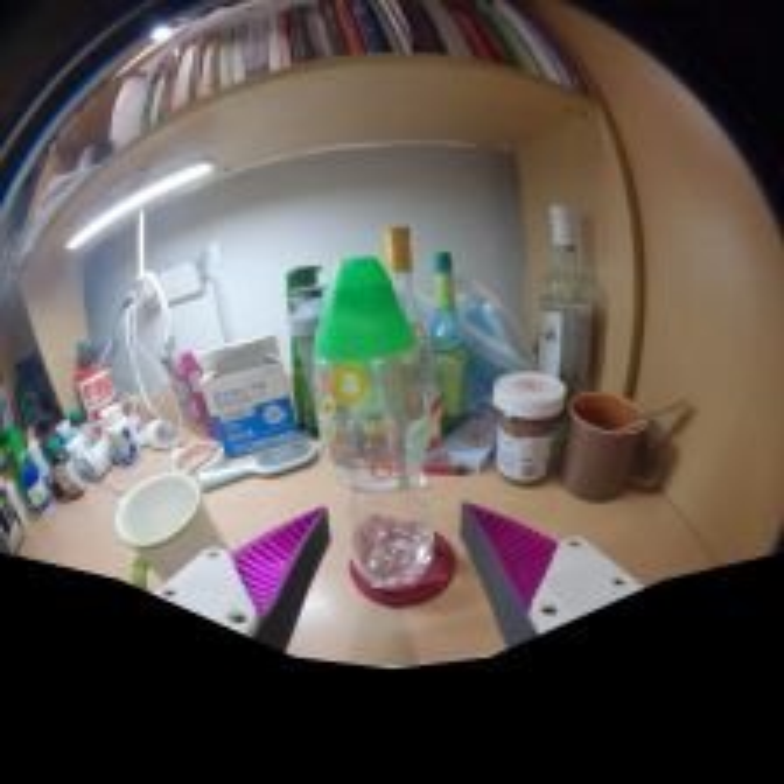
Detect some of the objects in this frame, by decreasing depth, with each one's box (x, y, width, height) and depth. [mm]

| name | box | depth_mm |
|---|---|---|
| blue and white box | [200, 336, 98, 122] | 389 |
| plastic bottle with green cap | [287, 266, 35, 168] | 382 |
| plastic bottle with green cap | [430, 252, 39, 182] | 381 |
| clear glass liquor bottle | [539, 206, 59, 193] | 315 |
| jar with white lid | [494, 371, 73, 112] | 276 |
| brown mug | [560, 392, 108, 108] | 248 |
| red round coaster | [350, 532, 105, 74] | 216 |
| white mug | [116, 472, 112, 116] | 216 |
| plastic bottle with green cap | [315, 259, 119, 329] | 147 |

